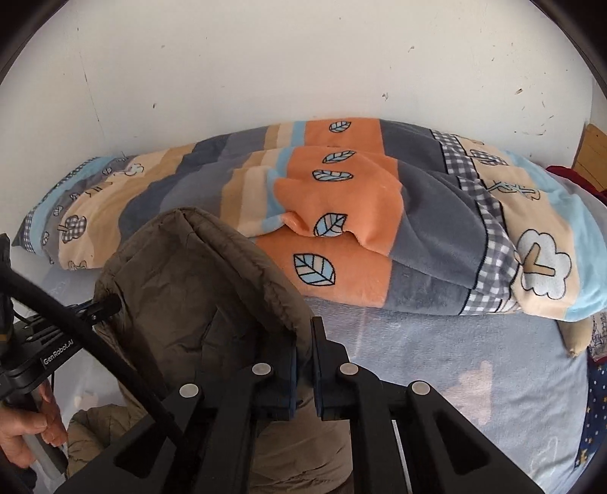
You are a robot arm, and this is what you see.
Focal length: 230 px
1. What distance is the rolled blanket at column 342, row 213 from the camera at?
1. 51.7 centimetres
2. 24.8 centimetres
2. 24.8 centimetres
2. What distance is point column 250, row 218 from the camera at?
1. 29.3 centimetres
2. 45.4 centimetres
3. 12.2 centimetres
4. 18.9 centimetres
1. 29.3 centimetres
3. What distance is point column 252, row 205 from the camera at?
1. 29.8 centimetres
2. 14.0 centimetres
1. 29.8 centimetres
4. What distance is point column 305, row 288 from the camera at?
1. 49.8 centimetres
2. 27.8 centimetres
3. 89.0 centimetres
2. 27.8 centimetres
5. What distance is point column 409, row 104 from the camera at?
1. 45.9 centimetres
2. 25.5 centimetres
1. 45.9 centimetres
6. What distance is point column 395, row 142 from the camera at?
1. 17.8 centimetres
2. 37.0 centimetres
2. 37.0 centimetres
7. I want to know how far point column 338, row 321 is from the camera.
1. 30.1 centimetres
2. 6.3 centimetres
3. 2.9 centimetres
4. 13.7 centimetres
1. 30.1 centimetres
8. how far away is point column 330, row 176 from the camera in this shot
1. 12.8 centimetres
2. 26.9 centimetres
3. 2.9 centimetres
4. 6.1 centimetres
2. 26.9 centimetres
